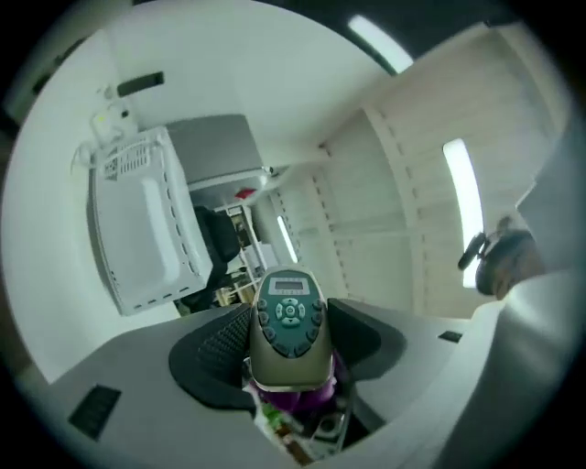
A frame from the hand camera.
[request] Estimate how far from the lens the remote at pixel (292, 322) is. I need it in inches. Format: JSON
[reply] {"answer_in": 3.0}
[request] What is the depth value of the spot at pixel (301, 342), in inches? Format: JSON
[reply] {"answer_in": 2.7}
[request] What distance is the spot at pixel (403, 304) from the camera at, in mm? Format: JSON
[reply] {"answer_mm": 1628}
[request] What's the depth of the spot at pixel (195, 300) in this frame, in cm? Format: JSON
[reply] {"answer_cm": 130.8}
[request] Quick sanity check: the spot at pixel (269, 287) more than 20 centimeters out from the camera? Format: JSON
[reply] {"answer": false}
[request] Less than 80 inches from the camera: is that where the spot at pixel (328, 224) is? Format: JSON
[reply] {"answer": false}
